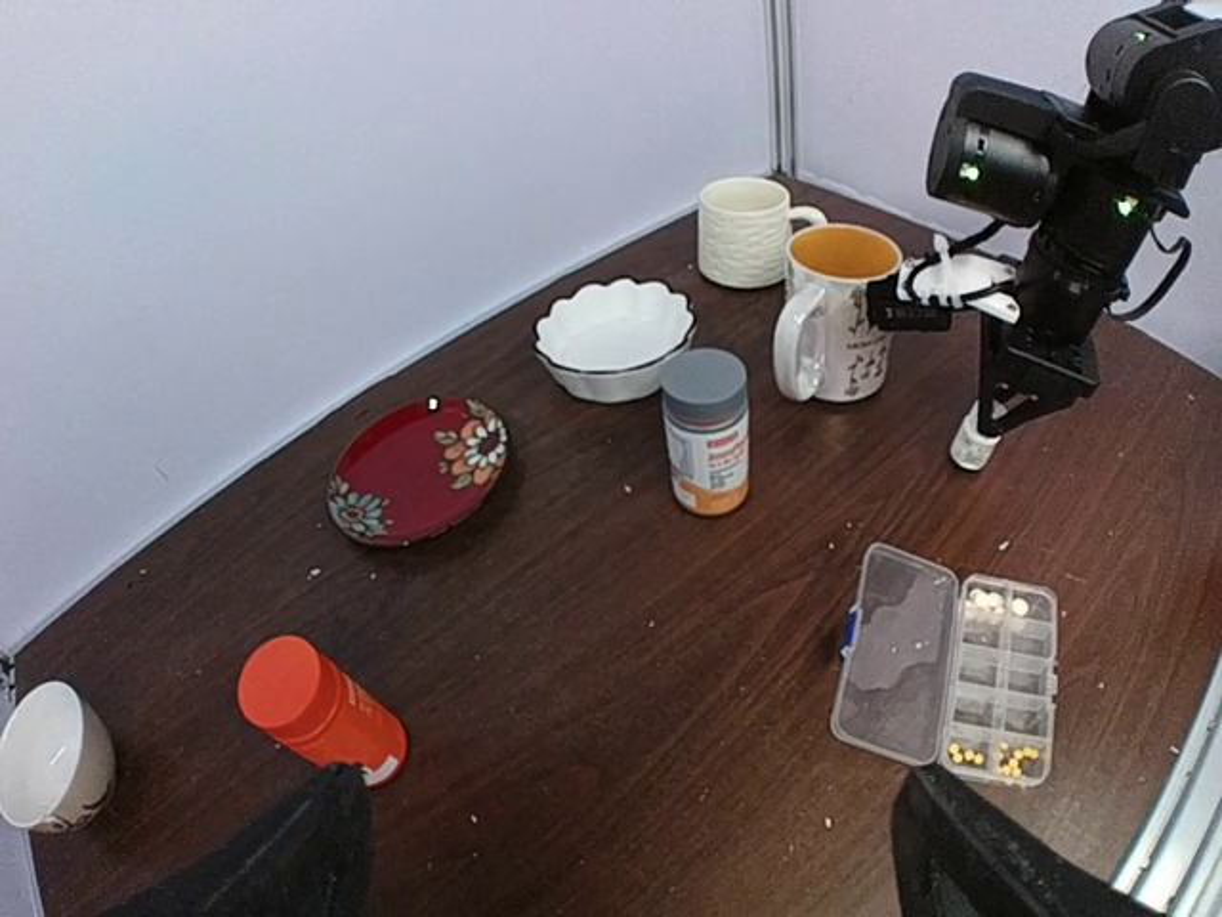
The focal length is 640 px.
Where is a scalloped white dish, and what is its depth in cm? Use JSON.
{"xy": [604, 342], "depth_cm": 57.2}
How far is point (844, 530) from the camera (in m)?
0.420
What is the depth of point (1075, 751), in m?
0.290
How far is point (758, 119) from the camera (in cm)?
78.2
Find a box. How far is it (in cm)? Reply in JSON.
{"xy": [948, 677], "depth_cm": 32.8}
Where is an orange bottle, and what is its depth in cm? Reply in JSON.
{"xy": [294, 692], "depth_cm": 27.2}
